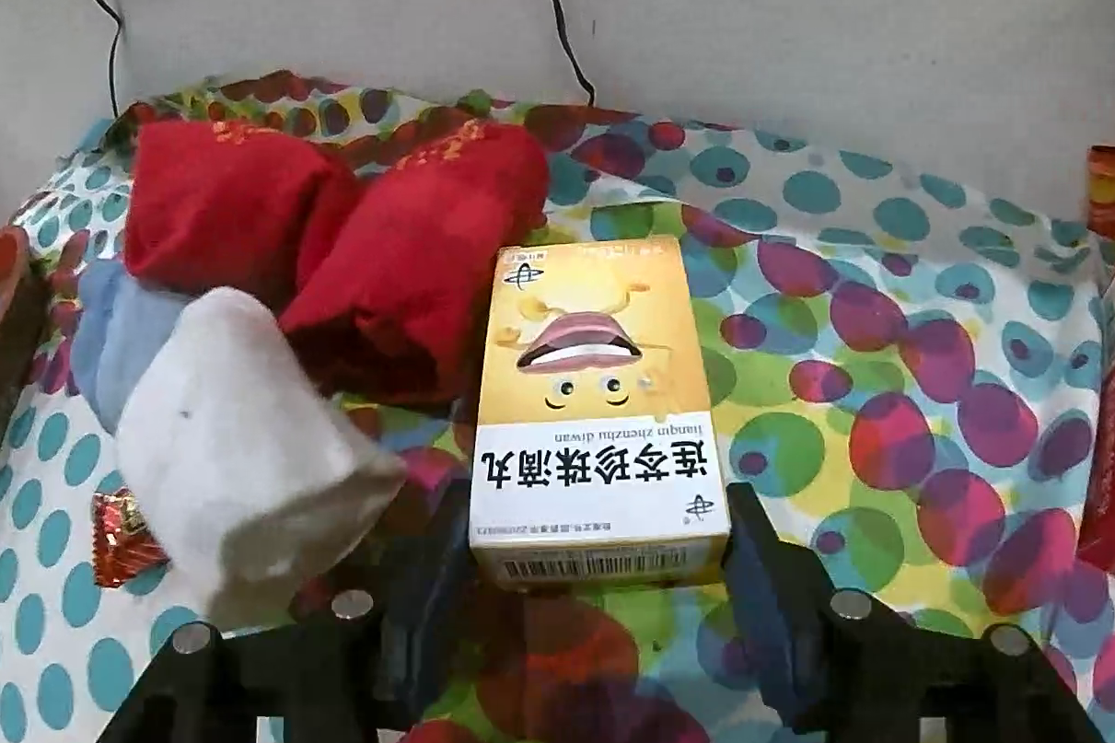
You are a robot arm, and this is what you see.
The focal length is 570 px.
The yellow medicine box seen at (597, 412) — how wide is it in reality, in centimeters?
4.9 cm
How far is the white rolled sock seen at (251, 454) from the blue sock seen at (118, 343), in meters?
0.096 m
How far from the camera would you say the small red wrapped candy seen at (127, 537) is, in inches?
4.5 in
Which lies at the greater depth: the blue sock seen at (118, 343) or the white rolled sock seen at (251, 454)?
the blue sock
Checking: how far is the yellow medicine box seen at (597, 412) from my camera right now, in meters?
0.118 m
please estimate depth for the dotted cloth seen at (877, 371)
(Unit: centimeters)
15.1 cm
